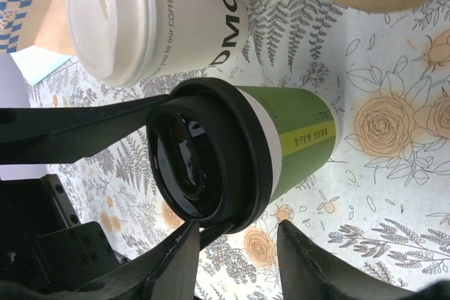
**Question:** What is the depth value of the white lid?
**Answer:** 18.3 cm.

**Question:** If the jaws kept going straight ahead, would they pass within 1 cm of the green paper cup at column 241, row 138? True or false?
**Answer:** False.

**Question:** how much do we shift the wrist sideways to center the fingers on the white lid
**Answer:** Left: 7.2 cm.

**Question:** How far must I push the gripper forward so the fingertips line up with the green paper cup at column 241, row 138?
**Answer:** 3.2 cm.

